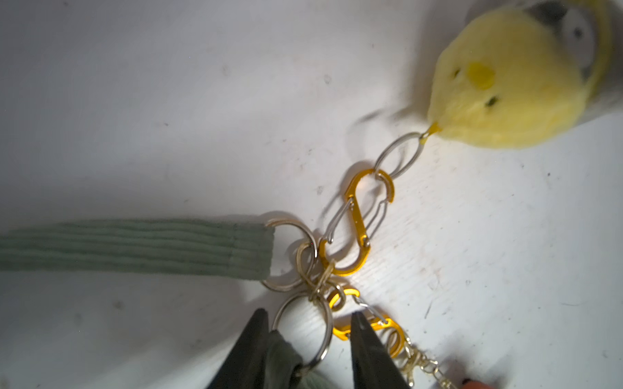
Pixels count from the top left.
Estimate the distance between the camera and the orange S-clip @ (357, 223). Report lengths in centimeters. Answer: Approximately 11.8 cm.
